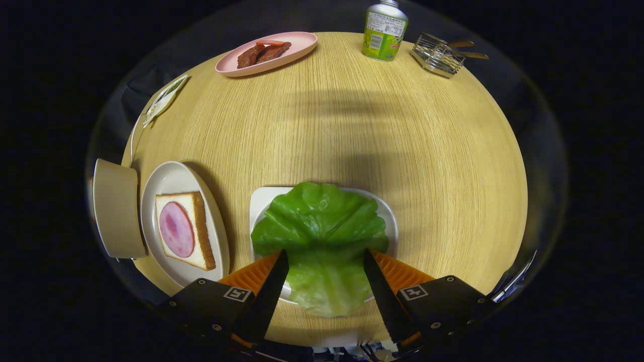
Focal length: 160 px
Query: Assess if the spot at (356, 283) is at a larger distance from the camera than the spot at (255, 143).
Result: No.
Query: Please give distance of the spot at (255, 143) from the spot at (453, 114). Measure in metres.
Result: 0.287 m.
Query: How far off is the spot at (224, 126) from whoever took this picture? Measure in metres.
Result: 0.181 m.
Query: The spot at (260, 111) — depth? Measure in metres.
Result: 0.182 m.
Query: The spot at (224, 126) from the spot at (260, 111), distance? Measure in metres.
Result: 0.057 m.
